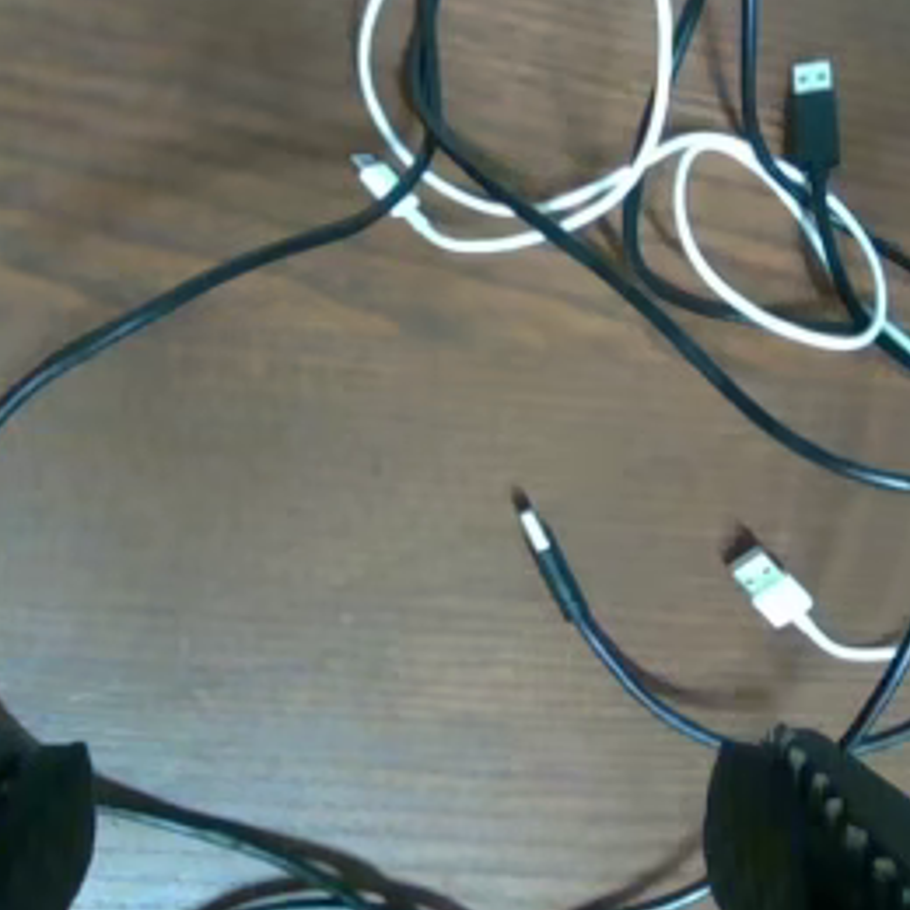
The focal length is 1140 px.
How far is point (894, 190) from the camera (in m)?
0.40
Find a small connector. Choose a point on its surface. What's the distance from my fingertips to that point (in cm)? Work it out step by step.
Where the fingertips would meet: pixel (396, 795), depth ≈ 9.5 cm
Small connector: pixel (775, 589), depth ≈ 35.8 cm
Forward = object depth − fingertip depth = 35.8 − 9.5 = 26.3 cm
Right of the fingertips ≈ 11.7 cm
Down from the fingertips ≈ 2.8 cm
Distance = √(forward² + right² + down²) = √(26.3² + 11.7² + 2.8²) = 28.9 cm
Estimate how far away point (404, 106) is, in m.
0.35
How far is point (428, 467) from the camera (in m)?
0.34
